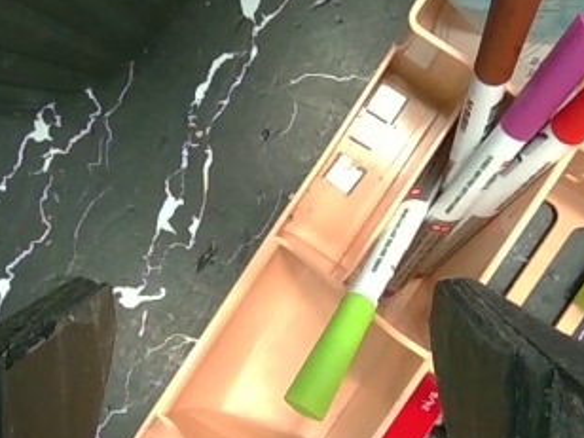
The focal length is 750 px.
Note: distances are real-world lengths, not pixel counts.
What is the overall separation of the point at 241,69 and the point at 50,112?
85 millimetres

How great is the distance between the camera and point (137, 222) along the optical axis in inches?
12.54

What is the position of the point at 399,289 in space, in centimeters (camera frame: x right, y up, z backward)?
(4.0, -2.6, -28.3)

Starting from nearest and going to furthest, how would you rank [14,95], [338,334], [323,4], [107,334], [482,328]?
[482,328], [107,334], [338,334], [14,95], [323,4]

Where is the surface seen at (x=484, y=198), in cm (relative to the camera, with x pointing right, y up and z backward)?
(6.3, 0.7, -24.3)

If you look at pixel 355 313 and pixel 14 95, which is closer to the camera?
pixel 355 313

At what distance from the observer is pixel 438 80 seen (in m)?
0.26

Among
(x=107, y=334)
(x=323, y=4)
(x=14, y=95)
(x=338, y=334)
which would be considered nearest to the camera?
(x=107, y=334)

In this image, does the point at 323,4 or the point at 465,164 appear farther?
the point at 323,4

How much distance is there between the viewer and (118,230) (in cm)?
31.9

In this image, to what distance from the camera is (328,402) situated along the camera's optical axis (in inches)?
8.26

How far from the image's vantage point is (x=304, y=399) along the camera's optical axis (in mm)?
207

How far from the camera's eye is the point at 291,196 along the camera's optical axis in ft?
1.03

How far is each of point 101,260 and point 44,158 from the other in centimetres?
5.0

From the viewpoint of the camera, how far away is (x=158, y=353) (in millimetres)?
321

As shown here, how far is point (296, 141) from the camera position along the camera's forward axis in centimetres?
31.3

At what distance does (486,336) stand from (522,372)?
0.01 meters

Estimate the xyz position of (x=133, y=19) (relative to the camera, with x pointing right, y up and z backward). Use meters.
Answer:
(-0.057, 0.072, -0.266)

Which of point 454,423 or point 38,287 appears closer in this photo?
point 454,423

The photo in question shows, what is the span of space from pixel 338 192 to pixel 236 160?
0.05m

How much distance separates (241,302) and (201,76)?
0.10m

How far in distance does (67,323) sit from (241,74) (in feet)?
0.71

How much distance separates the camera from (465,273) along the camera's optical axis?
0.810ft
